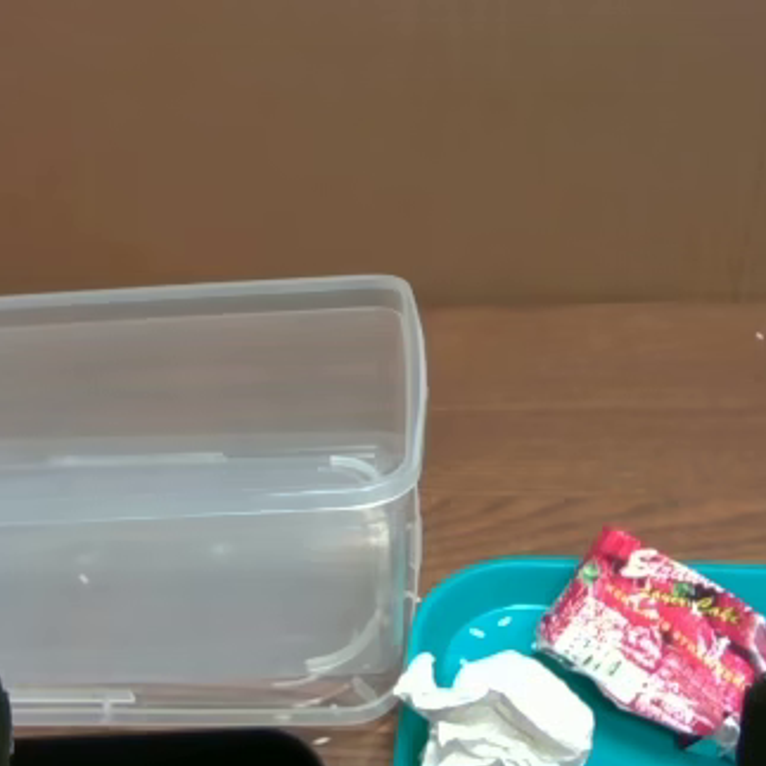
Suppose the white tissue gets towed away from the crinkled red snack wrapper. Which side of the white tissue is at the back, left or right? Right.
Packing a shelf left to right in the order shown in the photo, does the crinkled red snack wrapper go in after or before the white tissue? After.
